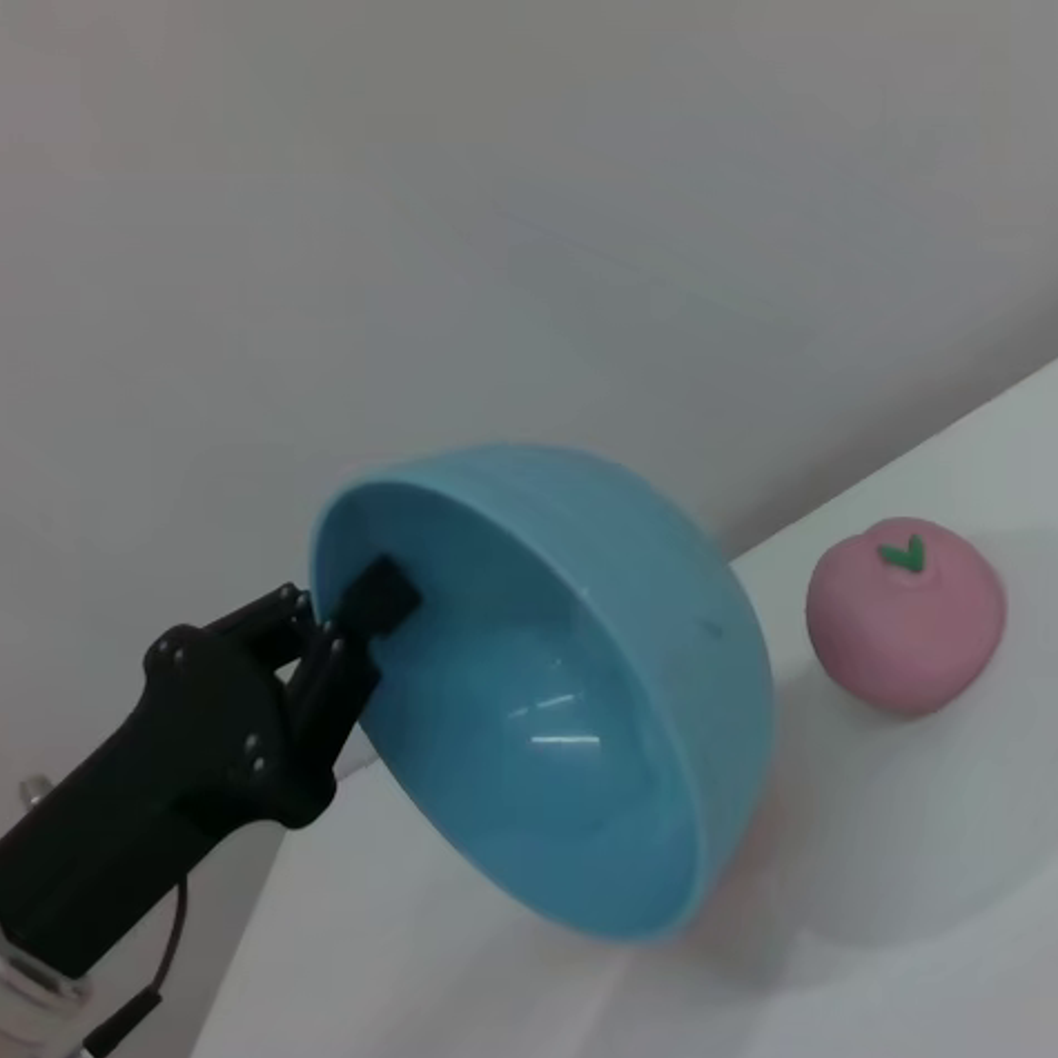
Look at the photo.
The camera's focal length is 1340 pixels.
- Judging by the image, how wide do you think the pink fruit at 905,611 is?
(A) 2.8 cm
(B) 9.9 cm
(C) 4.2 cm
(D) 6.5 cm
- (D) 6.5 cm
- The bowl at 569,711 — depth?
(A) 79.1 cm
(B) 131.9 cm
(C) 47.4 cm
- (C) 47.4 cm
